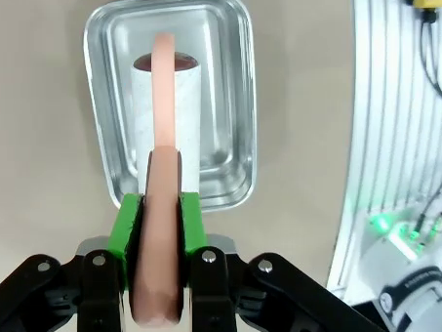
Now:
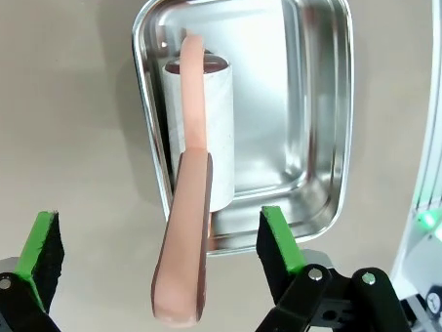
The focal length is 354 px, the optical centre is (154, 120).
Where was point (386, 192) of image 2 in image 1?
[314, 182]
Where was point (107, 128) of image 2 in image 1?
[69, 112]
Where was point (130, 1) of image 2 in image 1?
[89, 13]
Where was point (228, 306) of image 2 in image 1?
hidden
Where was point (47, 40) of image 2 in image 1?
[26, 41]
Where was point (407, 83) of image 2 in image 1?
[326, 84]
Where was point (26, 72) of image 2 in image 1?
[9, 66]
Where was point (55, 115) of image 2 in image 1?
[29, 101]
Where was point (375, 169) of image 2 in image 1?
[300, 160]
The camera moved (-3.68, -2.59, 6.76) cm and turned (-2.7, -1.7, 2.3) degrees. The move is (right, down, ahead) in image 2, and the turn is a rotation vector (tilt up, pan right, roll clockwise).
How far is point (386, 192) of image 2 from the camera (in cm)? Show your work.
Match in image 1: (314, 182)
Lens distortion: too large to triangulate
Depth by eye ≈ 28.6 cm
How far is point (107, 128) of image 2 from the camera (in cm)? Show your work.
Match in image 1: (69, 112)
Lens distortion: small
With the camera's turn undone = (69, 112) rotated by (2.7, 1.7, -2.3) degrees = (79, 99)
Shift in y = 99 - 128 = -29 px
Pixels from centre = 99 - 120 = -21 px
Depth = (focal length × move down - pixels from centre × move ahead) / shift = (354 × (-2.59) - (-21) × 6.76) / (-29) = (-916.86 - (-141.96)) / (-29) = -774.9 / (-29) = 26.7 cm
